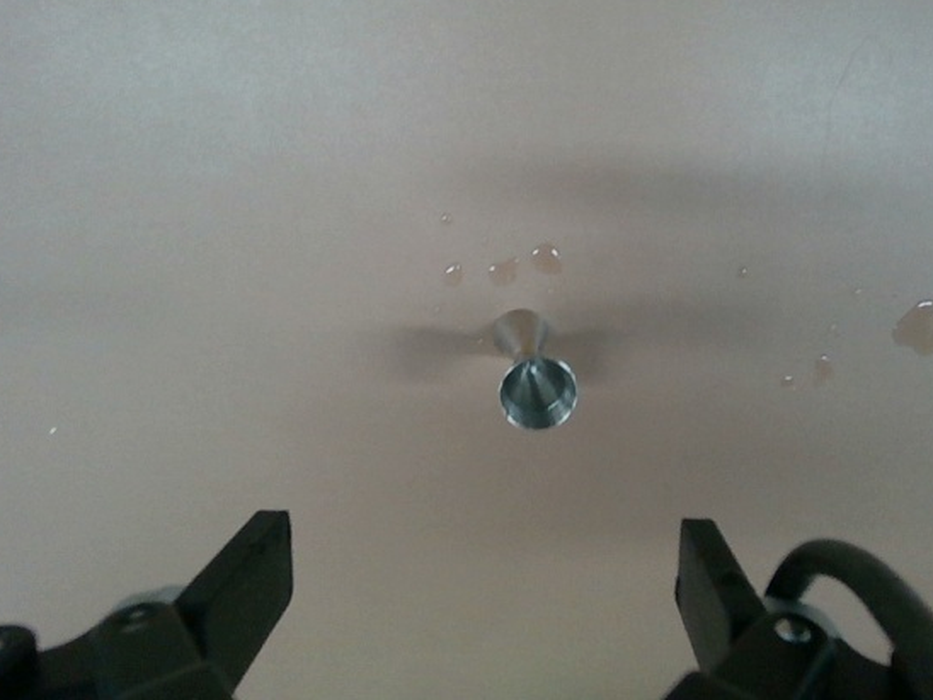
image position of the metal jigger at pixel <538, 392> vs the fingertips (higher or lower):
Higher.
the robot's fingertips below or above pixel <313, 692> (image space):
Above.
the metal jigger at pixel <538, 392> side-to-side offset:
1.8 cm right.
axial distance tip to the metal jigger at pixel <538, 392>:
24.3 cm.
